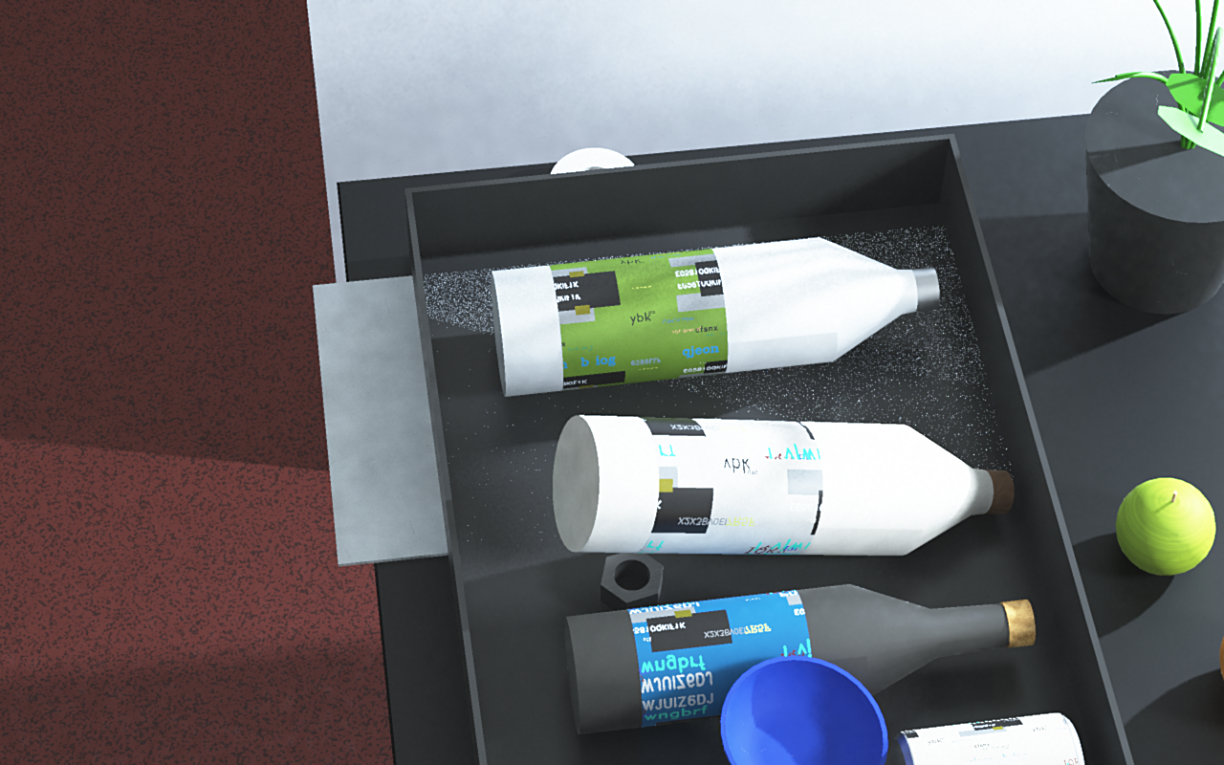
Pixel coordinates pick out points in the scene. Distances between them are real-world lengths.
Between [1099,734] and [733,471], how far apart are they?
0.941 feet

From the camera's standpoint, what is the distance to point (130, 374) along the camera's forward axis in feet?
9.830

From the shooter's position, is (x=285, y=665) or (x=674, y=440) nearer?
(x=674, y=440)

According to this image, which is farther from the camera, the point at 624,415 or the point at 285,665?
the point at 285,665

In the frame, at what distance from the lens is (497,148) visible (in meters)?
2.554

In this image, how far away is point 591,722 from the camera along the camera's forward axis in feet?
5.958

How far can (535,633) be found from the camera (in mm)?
1903

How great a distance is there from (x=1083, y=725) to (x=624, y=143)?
0.882 metres

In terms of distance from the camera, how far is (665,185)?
6.798ft

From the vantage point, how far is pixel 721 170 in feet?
6.782

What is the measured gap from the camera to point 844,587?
6.066 ft

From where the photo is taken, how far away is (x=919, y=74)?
2548 millimetres

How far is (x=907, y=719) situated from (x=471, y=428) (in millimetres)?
372

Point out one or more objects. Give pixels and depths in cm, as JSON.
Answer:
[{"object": "bottle", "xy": [749, 631], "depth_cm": 181.8}]

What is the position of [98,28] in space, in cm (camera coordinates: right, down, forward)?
(-59.1, -40.7, 329.3)

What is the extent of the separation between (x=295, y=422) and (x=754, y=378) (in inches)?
40.29

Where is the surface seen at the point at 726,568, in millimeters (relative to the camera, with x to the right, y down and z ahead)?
(77, 126, 1936)

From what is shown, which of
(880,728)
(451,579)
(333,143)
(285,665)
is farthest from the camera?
(285,665)
